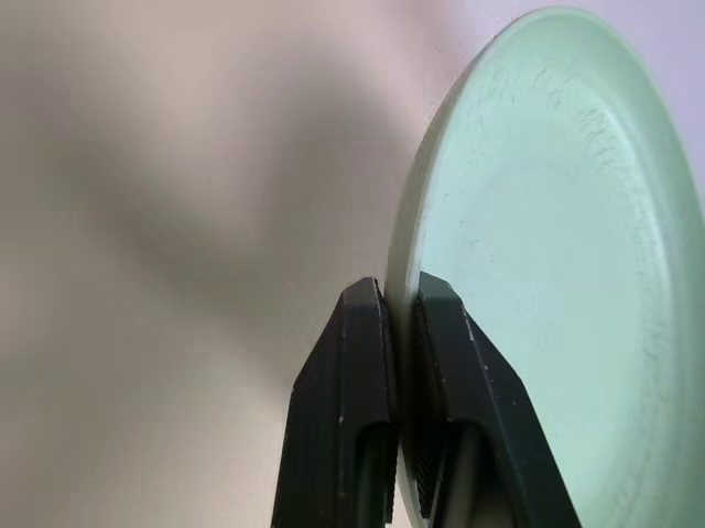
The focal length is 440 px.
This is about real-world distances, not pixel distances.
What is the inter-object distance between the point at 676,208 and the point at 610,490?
0.126 meters

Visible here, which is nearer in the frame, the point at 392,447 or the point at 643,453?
the point at 392,447

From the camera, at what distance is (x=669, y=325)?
196 mm

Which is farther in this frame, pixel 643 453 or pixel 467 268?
pixel 643 453

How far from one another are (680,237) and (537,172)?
0.104 m

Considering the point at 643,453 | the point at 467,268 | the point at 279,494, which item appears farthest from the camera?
the point at 643,453

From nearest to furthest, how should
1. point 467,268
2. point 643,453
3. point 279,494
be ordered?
point 279,494, point 467,268, point 643,453

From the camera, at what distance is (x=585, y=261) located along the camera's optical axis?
16.3cm

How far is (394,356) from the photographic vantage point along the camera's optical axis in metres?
0.078

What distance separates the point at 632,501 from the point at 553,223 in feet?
0.358

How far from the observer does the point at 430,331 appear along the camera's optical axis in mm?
71

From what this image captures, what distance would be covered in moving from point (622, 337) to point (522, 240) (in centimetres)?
7.9

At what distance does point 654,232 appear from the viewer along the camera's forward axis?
0.195 m

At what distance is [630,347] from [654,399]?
0.027 metres

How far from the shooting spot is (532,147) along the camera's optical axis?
14.5 cm

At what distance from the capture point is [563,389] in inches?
5.88

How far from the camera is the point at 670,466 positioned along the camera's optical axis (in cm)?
17.3

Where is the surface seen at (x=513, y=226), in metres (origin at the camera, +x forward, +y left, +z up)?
(0.138, -0.053, 0.012)

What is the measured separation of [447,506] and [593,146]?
0.153m

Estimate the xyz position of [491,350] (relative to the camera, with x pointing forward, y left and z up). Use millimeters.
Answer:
(71, -24, -14)

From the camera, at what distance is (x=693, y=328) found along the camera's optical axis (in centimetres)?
19.5

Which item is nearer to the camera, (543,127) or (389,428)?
(389,428)

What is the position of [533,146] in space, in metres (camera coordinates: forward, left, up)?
(0.146, -0.063, 0.039)
